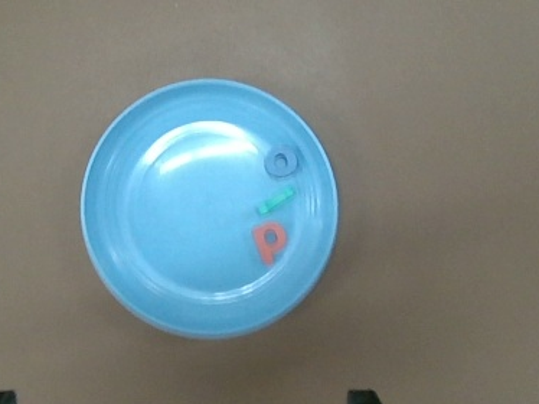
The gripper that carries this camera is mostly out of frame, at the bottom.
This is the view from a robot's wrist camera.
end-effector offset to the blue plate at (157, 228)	1.6 inches to the left, 0.3 inches up and 11.3 inches forward
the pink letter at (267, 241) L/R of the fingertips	right
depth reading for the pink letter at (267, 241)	17.6 inches
